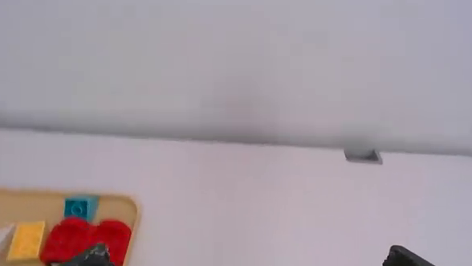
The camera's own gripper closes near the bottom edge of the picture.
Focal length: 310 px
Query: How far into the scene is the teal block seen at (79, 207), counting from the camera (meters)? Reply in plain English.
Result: Roughly 0.410 meters.
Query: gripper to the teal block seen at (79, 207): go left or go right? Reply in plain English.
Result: Left!
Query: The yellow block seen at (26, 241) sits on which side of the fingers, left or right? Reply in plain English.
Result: The yellow block seen at (26, 241)? left.
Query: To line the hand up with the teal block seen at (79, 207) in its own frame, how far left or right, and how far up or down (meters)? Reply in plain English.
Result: The in-plane displacement from the gripper axis to the teal block seen at (79, 207) amounts to 0.219 meters to the left and 0.177 meters down.
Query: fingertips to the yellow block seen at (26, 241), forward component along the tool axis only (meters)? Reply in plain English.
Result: Approximately 0.219 meters.
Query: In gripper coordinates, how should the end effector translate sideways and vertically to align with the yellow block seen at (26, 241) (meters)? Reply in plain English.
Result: Move 0.266 meters to the left and 0.193 meters down.
